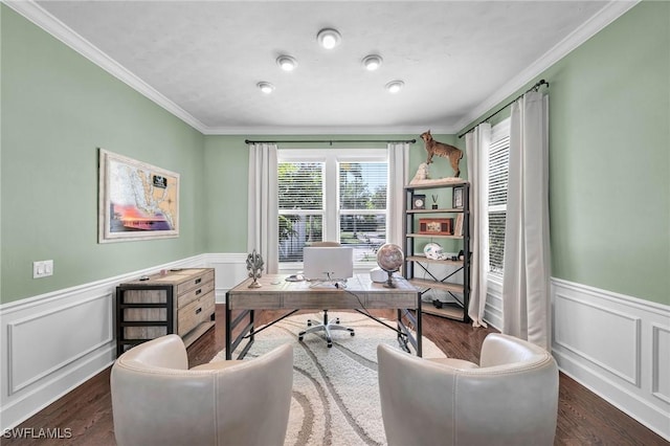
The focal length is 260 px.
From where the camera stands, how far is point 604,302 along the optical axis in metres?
1.91

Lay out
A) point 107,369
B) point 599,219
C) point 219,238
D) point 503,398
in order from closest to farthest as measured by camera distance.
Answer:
point 503,398, point 599,219, point 107,369, point 219,238

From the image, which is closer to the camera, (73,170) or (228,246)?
(73,170)

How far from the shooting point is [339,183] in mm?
4246

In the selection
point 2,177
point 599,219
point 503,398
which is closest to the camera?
point 503,398

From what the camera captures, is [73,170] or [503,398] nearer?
[503,398]

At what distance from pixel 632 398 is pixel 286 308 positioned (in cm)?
241

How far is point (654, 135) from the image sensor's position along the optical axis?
161cm

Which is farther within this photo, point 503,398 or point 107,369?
point 107,369

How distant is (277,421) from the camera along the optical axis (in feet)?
3.62

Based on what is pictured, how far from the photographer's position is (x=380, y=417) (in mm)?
1709

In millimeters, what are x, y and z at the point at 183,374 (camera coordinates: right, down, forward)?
(-524, 524, 917)

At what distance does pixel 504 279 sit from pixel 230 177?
3.87 m

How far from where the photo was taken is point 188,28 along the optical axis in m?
2.00

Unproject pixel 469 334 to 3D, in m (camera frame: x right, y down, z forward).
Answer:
(1.52, 1.26, 3.00)

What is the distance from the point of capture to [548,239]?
2328mm

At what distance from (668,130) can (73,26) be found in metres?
4.01

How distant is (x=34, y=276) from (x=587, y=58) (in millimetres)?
4309

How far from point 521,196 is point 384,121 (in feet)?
6.89

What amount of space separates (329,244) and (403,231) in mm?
1201

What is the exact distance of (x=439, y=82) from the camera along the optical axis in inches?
110

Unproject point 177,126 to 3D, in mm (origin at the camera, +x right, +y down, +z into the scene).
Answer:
(-2056, -1264, 3453)

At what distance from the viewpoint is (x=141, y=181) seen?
2771 mm
